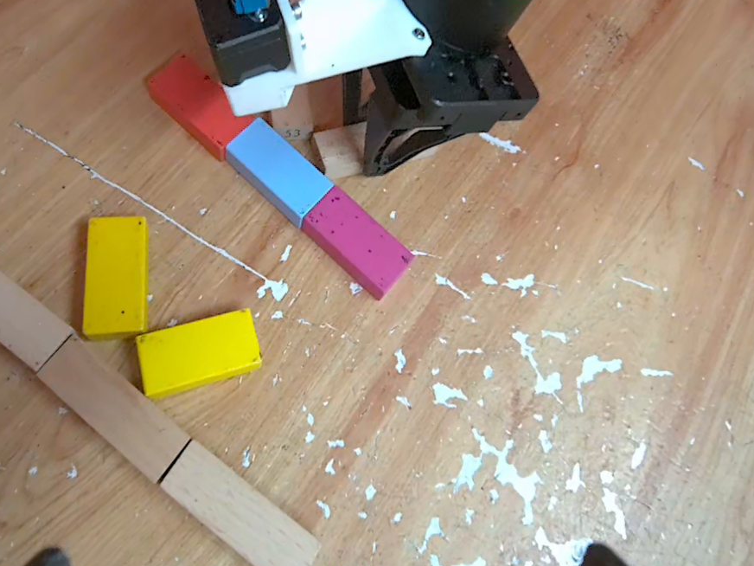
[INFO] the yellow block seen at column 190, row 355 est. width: 1.1 inches
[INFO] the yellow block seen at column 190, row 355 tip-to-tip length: 2.3 inches
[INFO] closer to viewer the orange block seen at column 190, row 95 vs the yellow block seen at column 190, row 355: The yellow block
